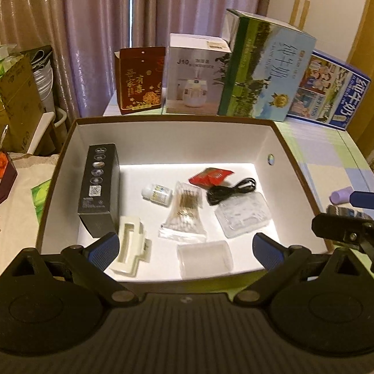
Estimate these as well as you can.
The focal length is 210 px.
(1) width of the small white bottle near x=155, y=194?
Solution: approximately 31mm
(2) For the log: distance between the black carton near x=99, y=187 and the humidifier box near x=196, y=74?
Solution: approximately 329mm
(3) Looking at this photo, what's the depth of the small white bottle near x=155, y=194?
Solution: approximately 344mm
